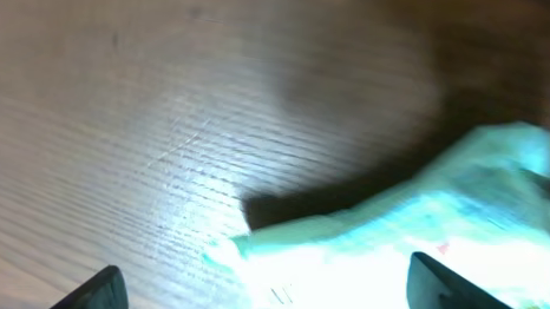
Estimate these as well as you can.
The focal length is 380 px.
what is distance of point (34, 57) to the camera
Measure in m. 0.166 m.
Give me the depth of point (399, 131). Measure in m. 0.147 m.
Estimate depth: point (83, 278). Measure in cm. 19.7 cm.
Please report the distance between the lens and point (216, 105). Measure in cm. 15.7 cm.
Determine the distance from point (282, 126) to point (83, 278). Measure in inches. 5.4 in.
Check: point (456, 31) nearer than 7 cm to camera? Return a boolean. False
